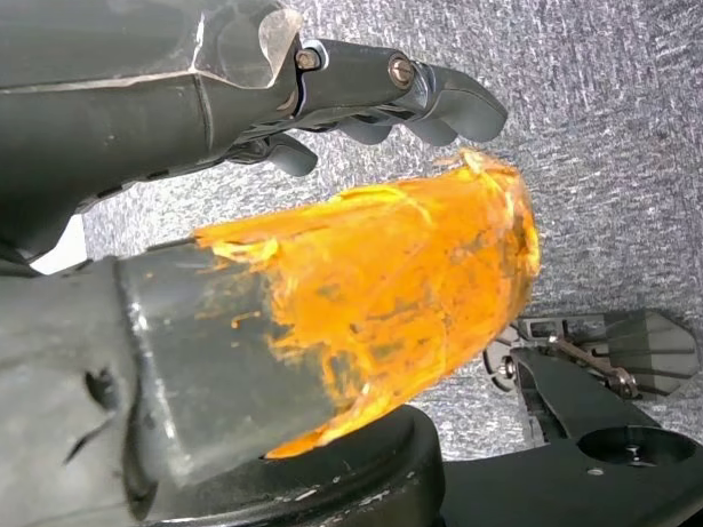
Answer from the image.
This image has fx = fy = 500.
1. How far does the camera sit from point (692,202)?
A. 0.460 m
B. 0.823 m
A
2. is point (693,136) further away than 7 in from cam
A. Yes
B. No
A
